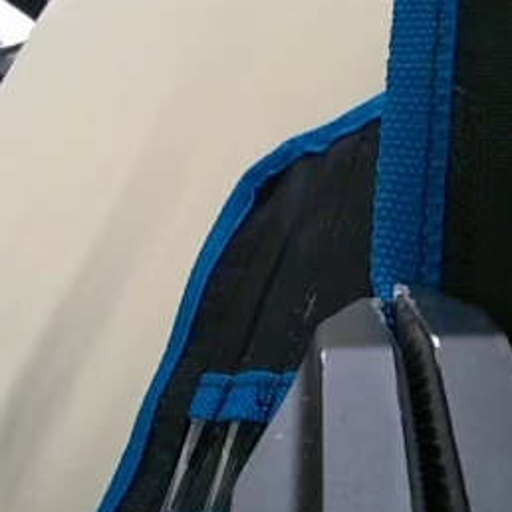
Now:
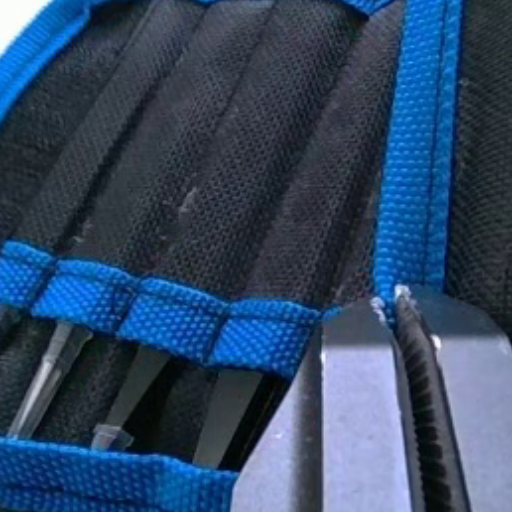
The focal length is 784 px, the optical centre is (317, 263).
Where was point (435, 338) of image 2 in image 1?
on the gripper
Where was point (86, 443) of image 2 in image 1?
hidden
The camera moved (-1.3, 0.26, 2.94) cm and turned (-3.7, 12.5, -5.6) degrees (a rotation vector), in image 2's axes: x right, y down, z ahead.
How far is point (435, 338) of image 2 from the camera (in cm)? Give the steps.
Match in image 1: it moves with the camera, so can't triangulate
Depth by eye ~ 8.1 cm
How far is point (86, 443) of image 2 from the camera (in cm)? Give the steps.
Match in image 1: hidden, so can't triangulate
Depth by eye ~ 12.4 cm
